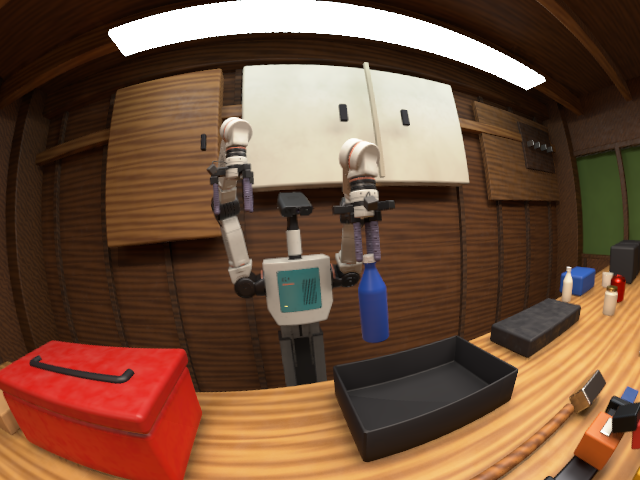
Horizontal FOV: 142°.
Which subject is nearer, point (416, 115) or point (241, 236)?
point (241, 236)

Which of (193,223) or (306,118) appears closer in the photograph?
(193,223)

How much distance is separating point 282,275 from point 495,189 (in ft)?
6.92

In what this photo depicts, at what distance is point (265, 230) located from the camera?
1717mm

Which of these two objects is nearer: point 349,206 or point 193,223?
point 349,206

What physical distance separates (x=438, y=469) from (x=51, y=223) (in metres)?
2.81

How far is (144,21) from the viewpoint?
2.506 ft

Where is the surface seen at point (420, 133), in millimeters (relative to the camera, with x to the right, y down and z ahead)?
(740, -784, 1685)

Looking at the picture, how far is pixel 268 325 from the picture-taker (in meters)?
1.74

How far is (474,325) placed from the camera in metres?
2.11

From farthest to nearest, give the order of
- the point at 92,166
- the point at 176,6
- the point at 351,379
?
the point at 92,166, the point at 176,6, the point at 351,379

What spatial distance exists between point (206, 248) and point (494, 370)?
67.28 inches

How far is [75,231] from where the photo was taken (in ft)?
4.62

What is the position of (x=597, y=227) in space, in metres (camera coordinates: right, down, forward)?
(3.625, -0.163, 1.942)

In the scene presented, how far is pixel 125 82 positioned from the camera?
1.32 metres

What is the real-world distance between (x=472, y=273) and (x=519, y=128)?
174.1cm

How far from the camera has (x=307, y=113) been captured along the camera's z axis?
1525mm

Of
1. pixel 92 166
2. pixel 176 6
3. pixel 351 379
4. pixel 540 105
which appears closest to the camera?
pixel 351 379

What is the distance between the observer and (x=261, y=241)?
5.624 feet

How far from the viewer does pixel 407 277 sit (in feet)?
6.35

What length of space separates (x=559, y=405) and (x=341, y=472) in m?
0.60

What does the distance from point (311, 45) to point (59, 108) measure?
89.39 inches

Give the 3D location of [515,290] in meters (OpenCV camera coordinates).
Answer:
(2.153, 0.556, 2.227)
